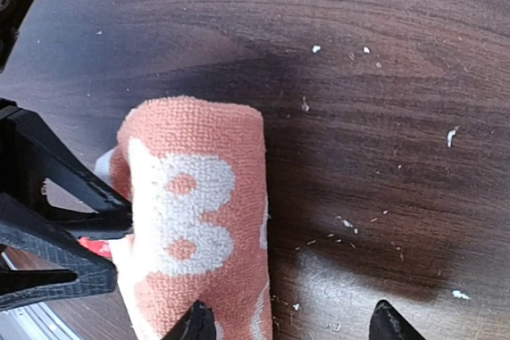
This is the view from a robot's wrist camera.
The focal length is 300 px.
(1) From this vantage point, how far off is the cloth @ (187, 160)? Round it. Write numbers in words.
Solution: Nine centimetres.
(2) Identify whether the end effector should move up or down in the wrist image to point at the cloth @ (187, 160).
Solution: Up.
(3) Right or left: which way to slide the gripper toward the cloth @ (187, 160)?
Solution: Left.
